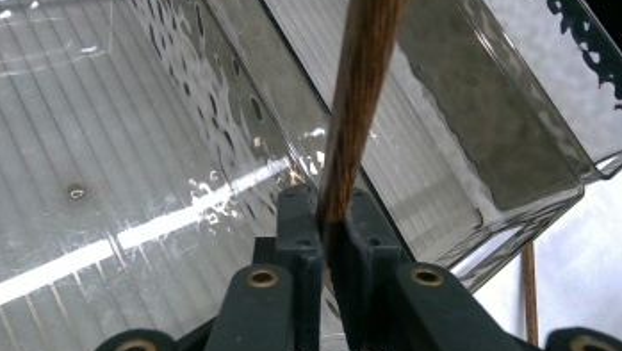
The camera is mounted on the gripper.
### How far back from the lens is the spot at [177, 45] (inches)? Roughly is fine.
8 in

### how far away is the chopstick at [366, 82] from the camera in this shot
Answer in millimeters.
66 mm

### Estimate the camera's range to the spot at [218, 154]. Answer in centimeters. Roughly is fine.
22 cm

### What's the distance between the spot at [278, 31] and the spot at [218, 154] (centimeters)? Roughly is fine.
8 cm

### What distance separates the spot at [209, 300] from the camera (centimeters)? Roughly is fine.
19 cm

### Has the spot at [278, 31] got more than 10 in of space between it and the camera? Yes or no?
No

